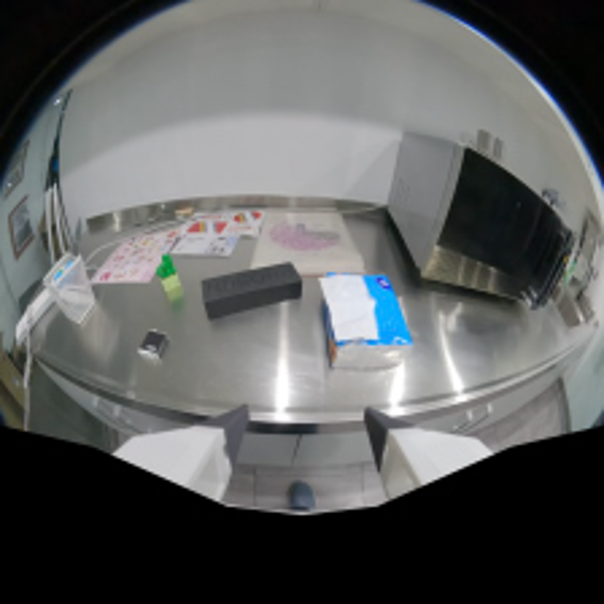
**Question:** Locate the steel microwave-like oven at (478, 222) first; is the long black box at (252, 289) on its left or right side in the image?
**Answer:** left

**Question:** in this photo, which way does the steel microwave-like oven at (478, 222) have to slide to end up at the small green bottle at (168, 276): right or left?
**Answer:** left

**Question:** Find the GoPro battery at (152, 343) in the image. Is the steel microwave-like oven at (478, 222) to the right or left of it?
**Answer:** right

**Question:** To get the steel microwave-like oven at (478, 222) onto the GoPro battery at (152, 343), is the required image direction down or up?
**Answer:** down

